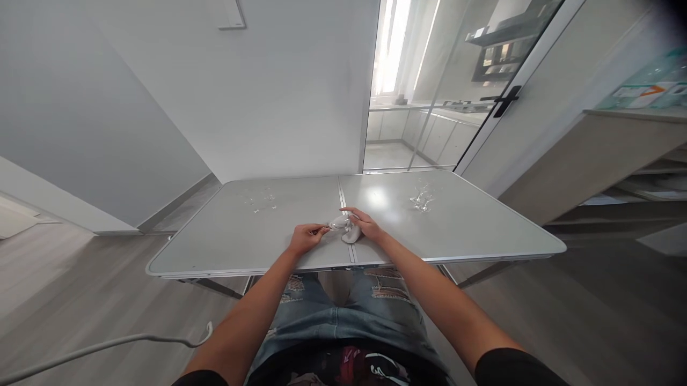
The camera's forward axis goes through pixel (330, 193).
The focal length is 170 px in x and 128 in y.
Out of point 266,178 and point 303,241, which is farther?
point 266,178

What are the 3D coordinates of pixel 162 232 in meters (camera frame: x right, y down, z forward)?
(-1.515, 0.465, 1.505)

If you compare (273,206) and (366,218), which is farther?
(273,206)

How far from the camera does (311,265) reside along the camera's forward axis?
0.463 meters

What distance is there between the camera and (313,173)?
67.6cm

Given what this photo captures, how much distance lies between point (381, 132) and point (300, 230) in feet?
9.873

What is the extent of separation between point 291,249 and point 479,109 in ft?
8.447

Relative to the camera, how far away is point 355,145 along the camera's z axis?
73.6 cm

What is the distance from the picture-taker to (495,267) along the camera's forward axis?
642mm

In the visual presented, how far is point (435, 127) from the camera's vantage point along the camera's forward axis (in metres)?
2.015

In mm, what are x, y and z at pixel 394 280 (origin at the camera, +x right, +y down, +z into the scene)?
(190, 338, 488)

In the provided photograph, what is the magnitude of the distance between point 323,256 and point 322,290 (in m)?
0.183

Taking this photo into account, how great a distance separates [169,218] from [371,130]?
320.3 centimetres

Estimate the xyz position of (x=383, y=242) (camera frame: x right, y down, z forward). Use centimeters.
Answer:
(14.6, 17.8, 45.3)

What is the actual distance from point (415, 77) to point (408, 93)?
0.251 m

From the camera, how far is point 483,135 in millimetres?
993

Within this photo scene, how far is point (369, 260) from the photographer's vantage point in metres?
0.465

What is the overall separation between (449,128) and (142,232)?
11.347ft

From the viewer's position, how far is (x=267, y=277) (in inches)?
15.31

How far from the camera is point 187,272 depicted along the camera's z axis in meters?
0.495
